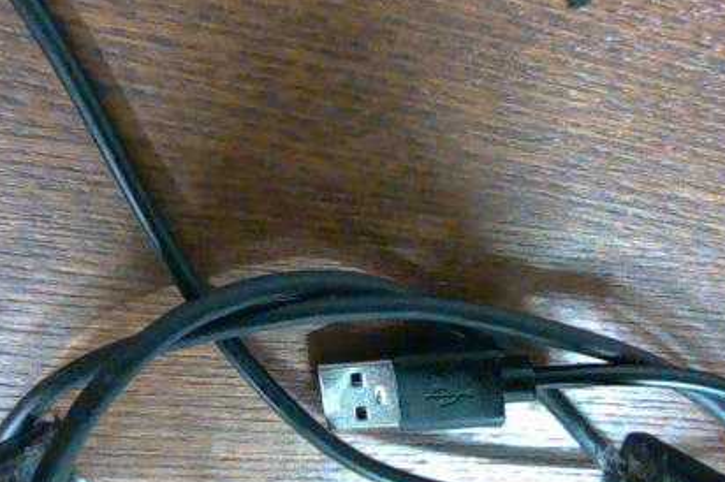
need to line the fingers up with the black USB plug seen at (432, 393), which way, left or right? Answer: right
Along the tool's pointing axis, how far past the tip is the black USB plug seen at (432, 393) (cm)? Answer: approx. 0.5 cm
